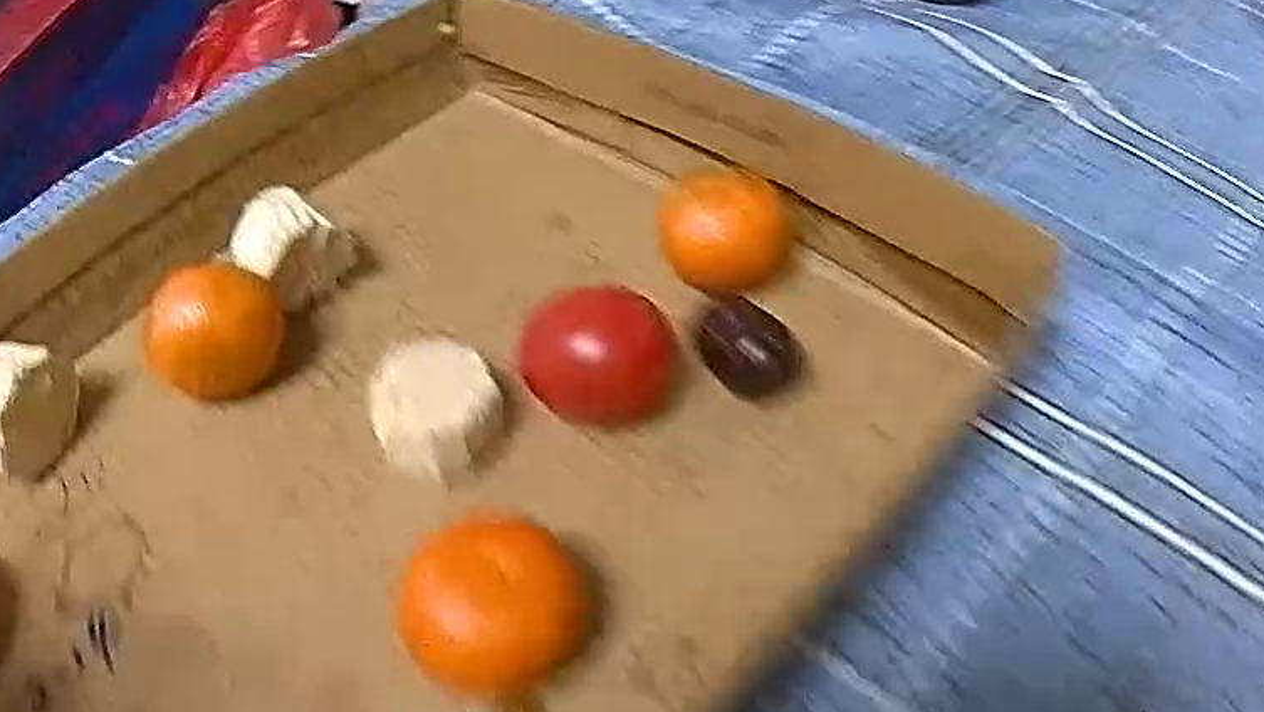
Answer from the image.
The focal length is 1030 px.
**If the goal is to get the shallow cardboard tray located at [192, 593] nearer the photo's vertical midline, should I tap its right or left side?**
Left

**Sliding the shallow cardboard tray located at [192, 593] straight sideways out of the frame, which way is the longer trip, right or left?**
Right

